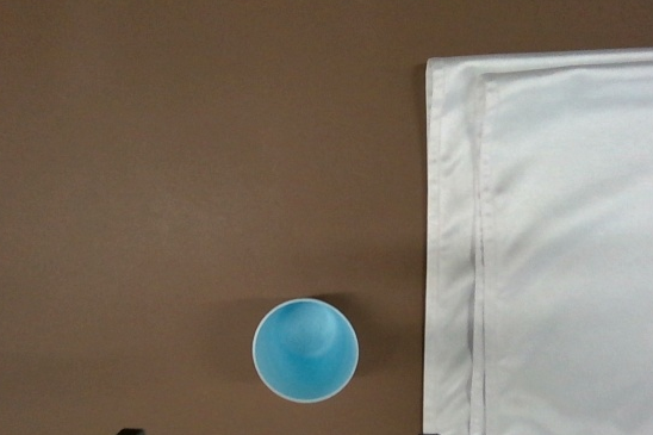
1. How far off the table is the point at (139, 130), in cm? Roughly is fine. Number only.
0
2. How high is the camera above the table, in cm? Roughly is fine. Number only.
41
